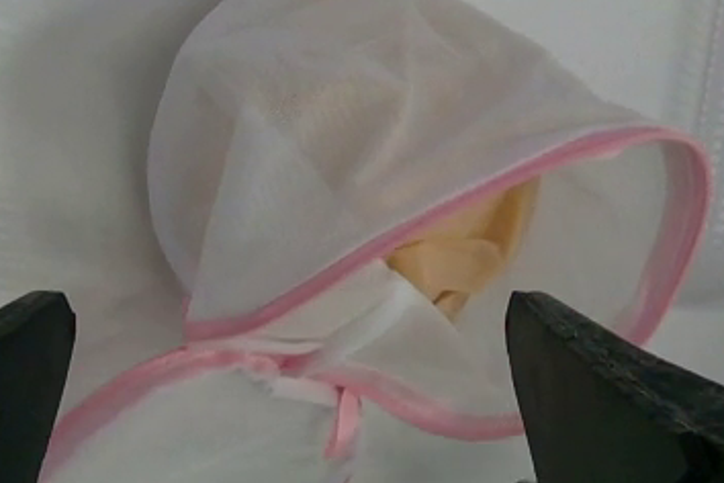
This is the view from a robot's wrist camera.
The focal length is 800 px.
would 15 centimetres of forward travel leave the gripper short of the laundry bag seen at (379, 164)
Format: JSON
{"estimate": false}
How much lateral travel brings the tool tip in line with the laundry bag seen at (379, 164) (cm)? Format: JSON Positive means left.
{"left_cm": -2.4}
